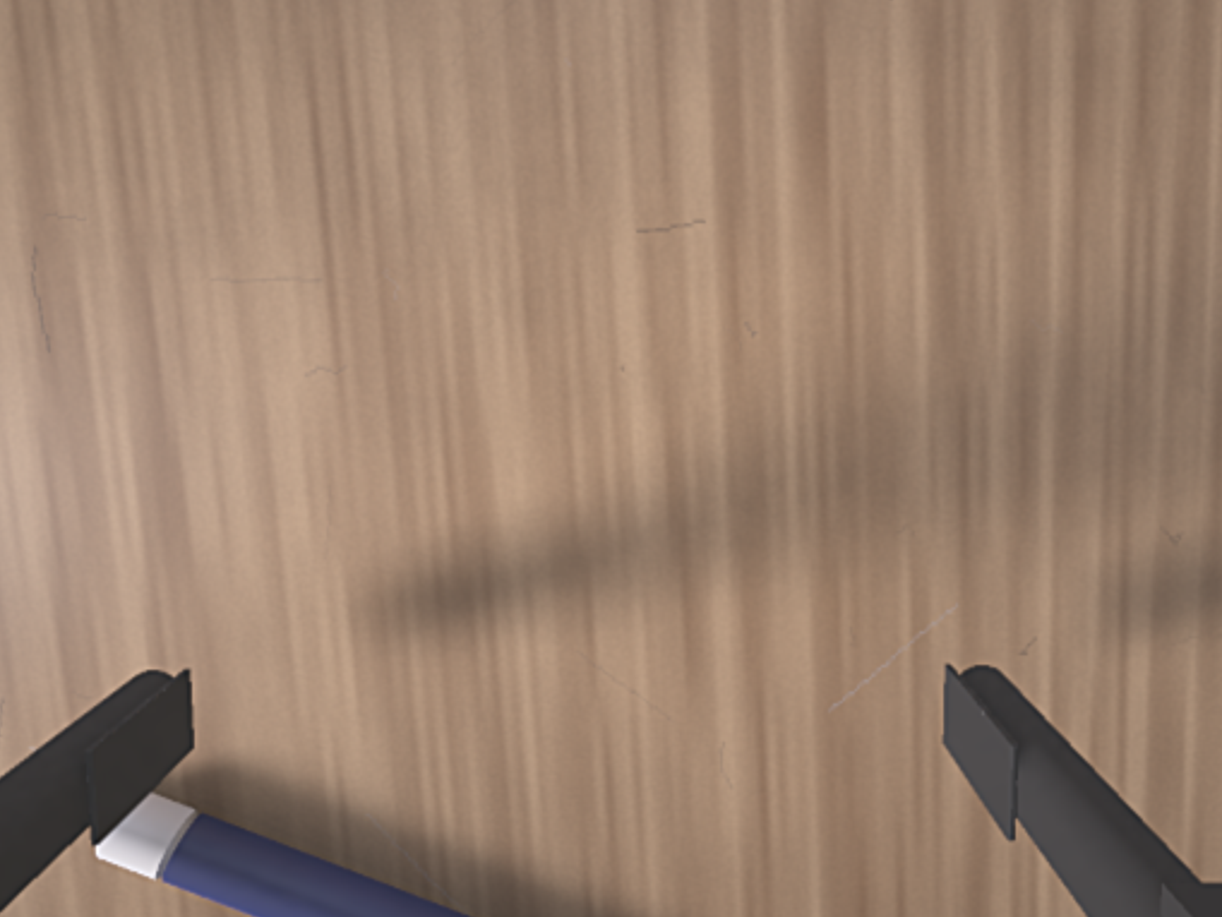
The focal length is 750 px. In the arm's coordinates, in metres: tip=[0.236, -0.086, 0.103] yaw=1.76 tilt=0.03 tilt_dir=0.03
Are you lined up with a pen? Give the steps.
Pen: at (349, 908)
Where the gripper would land: (577, 653)
Gap right in the picture ≈ -0.032 m
Gap up in the picture ≈ -0.035 m
Picture right, in the arm's axes = (cos(yaw), sin(yaw)) = (cos(1.76), sin(1.76)) = (-0.188, 0.982)
Picture up, in the arm's axes = (-sin(yaw), cos(yaw)) = (-0.982, -0.188)
Move = gap right · picture right + gap up · picture up = -0.032 · (-0.188, 0.982) + (-0.035) · (-0.982, -0.188) = (0.040, -0.025) m
New position = tip + move = (0.236, -0.086) + (0.040, -0.025) = (0.276, -0.111) m
Length of the move = √(0.040² + (-0.025)²) = 0.047 m
Lined up (within 0.02 m)? 0.047 ≥ 0.02, so no
